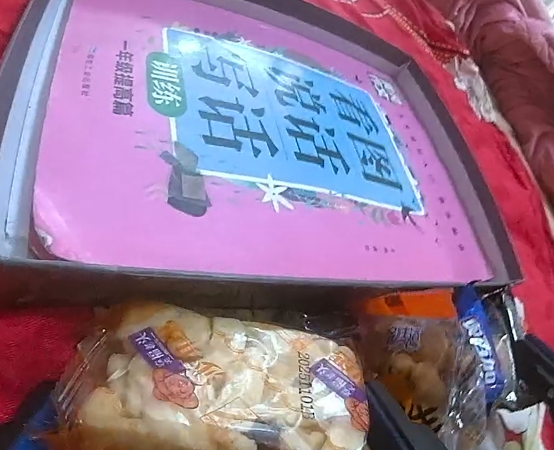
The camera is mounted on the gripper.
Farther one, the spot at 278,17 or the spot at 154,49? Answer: spot at 278,17
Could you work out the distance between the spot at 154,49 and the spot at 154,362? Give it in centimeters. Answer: 17.2
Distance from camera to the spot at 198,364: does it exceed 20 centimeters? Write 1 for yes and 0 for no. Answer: 0
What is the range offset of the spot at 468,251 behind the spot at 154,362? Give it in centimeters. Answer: 16.7
